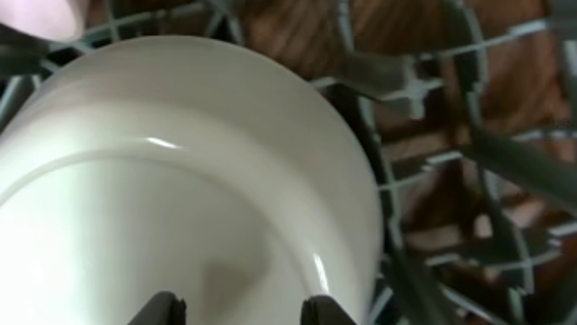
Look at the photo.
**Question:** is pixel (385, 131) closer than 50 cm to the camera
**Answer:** yes

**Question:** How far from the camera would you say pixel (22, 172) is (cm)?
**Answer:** 11.4 cm

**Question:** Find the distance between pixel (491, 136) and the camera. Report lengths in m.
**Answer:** 0.191 m

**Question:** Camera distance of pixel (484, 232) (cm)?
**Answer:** 22.2 cm

